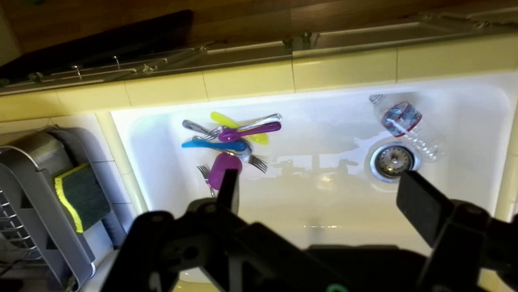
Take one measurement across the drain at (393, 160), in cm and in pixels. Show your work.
Real span ≈ 9.8 cm
Endpoints: (373, 174), (410, 150)
Apparent span = √((410 − 373)² + (174 − 150)²) = 44 px
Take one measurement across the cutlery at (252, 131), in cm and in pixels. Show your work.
Real span ≈ 15.9 cm
Endpoints: (217, 136), (281, 128)
Apparent span = √((281 − 217)² + (136 − 128)²) = 64 px
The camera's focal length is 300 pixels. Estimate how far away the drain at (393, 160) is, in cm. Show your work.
Distance = focal length × real span ÷ apparent span = 300 × 9.8 ÷ 44 = 66.8 cm
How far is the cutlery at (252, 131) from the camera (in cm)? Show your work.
Distance = focal length × real span ÷ apparent span = 300 × 15.9 ÷ 64 = 74.5 cm
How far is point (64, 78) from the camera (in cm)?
74.2
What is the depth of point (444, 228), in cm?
9.7
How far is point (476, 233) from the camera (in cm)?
9.4
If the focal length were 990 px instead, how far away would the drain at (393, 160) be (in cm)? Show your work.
Distance = focal length × real span ÷ apparent span = 990 × 9.8 ÷ 44 = 220.5 cm
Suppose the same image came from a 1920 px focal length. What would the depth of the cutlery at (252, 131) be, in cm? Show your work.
Distance = focal length × real span ÷ apparent span = 1920 × 15.9 ÷ 64 = 477.0 cm
